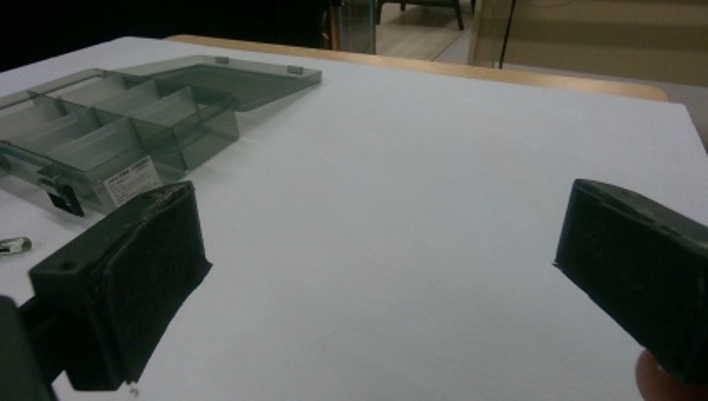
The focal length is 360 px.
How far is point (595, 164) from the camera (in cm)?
26.6
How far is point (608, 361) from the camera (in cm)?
15.2
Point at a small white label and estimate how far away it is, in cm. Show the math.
Position in the image: (136, 179)
Opposite edges: (108, 193), (155, 170)
Apparent span = sqrt((155 - 108)^2 + (193 - 170)^2) = 52 px
True span: about 3.3 cm
Distance = focal length * true span / apparent span = 360 * 3.3 / 52 = 22.8 cm
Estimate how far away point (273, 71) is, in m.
0.46
